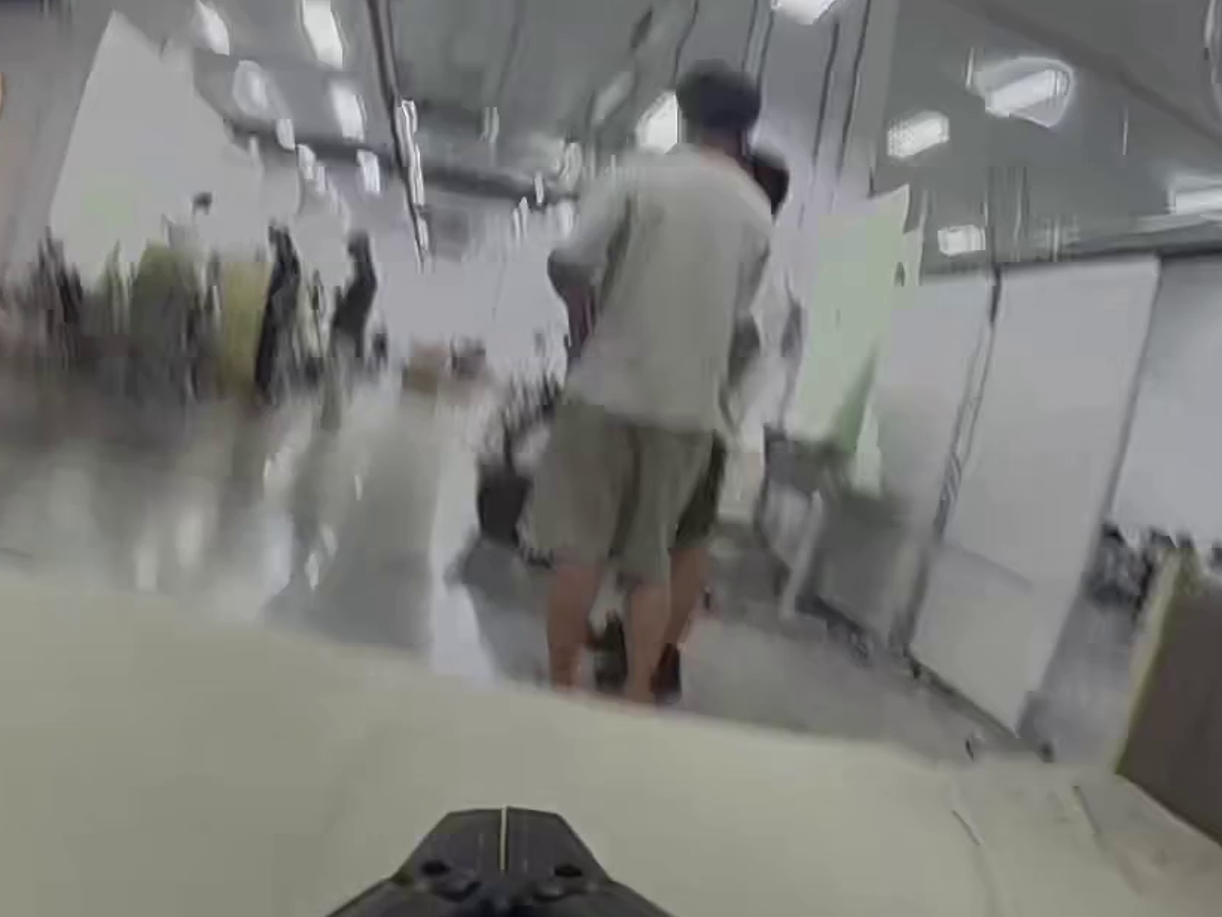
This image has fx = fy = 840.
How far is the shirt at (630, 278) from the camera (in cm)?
204.2
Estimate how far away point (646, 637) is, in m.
2.089
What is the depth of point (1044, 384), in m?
2.871
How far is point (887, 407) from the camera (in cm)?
410.4
